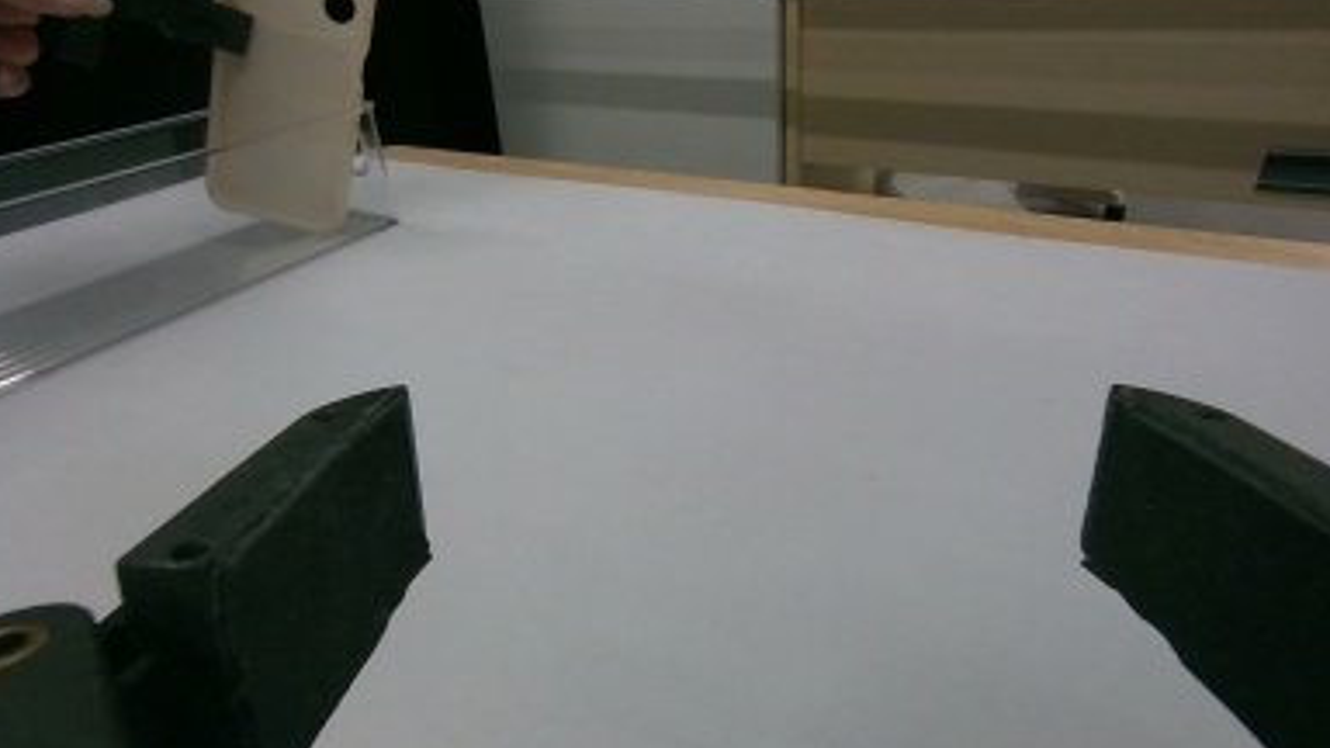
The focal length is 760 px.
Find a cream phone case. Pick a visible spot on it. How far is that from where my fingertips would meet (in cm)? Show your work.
Where the fingertips would meet: at (747, 413), depth ≈ 11.2 cm
Cream phone case: at (282, 88), depth ≈ 42.6 cm
Ahead = object depth − fingertip depth = 42.6 − 11.2 = 31.4 cm
Right of the fingertips ≈ -24.0 cm
Down from the fingertips ≈ -16.7 cm
Straight-line distance = √(ahead² + right² + down²) = √(31.4² + (-24.0)² + (-16.7)²) = 42.9 cm
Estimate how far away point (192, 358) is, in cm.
33.5
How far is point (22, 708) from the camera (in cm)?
4.9
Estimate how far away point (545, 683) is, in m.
0.182
